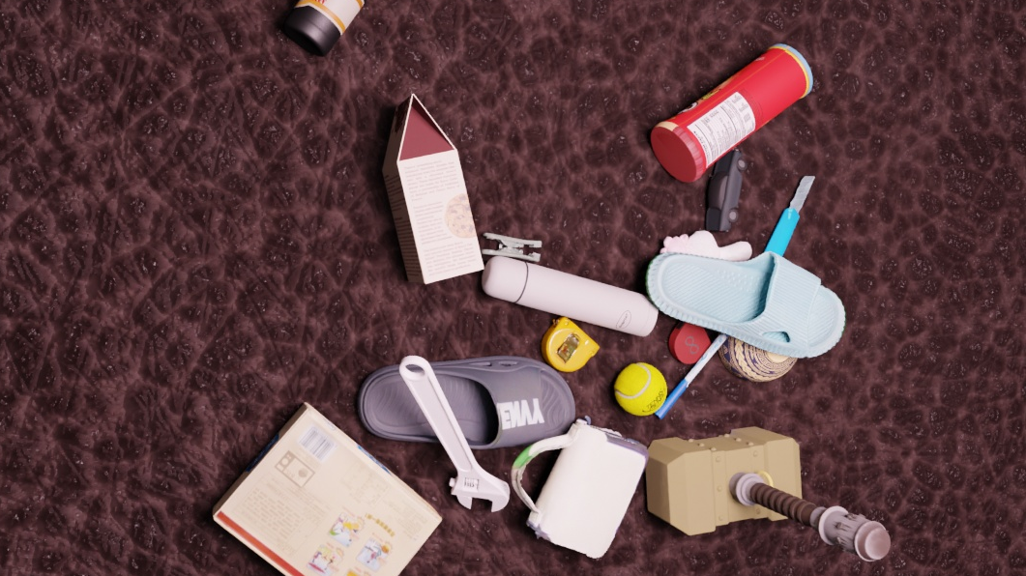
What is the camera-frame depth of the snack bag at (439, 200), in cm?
102.2
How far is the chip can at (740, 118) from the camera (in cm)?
115.7
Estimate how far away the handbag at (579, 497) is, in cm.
107.0
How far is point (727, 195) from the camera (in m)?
1.16
